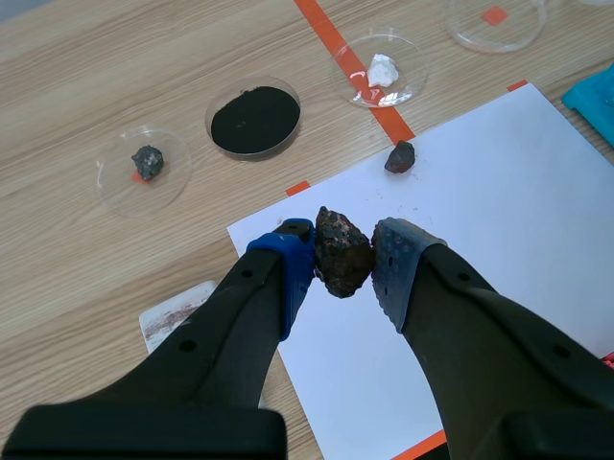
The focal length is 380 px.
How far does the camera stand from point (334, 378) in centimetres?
25.9

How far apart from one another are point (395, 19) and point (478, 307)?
381mm

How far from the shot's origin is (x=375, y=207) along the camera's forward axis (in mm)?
305

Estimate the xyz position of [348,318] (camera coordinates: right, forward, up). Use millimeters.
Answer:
(28, 273, -59)

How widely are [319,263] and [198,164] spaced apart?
0.773ft

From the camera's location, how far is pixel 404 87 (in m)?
0.35

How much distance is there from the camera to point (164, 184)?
0.34m

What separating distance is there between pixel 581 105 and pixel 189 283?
0.35 meters

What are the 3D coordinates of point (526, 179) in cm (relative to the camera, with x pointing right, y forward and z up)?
(17.3, 30.0, 4.6)

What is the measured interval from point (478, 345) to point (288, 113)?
29.9 centimetres

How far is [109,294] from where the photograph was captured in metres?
0.30

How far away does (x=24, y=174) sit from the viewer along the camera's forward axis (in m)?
0.36

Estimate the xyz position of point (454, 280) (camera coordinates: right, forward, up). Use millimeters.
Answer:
(38, 100, -12)

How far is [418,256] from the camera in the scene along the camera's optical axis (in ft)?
0.37

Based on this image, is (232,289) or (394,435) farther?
(394,435)

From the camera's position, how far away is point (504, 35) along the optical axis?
35.7 centimetres

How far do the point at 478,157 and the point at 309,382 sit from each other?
0.22 m

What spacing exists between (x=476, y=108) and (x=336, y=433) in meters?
0.29

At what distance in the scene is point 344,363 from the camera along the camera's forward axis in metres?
0.26

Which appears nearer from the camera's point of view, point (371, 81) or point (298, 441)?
point (298, 441)

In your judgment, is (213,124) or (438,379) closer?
(438,379)

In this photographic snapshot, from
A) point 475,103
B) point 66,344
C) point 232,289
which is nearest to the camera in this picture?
point 232,289

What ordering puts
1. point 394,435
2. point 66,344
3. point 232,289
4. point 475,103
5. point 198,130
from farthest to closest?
point 198,130 > point 475,103 > point 66,344 > point 394,435 > point 232,289
